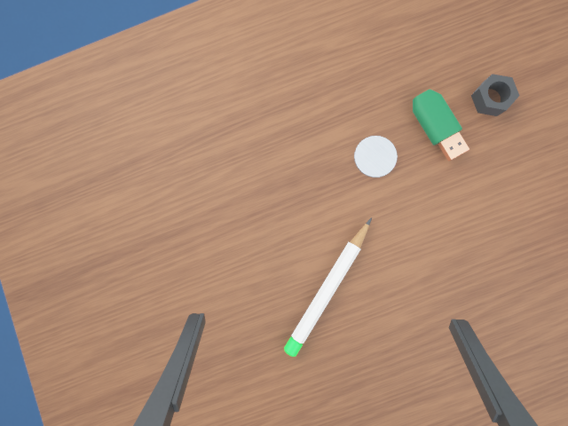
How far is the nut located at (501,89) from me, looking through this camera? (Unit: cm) Its depth is about 20.3 cm.
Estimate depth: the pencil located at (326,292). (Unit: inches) I'd estimate 7.8 in.
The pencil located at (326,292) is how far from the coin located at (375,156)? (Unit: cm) My estimate is 8.4 cm.
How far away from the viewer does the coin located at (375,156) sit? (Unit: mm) The depth is 207 mm.
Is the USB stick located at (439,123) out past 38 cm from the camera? No
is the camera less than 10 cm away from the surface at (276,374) No
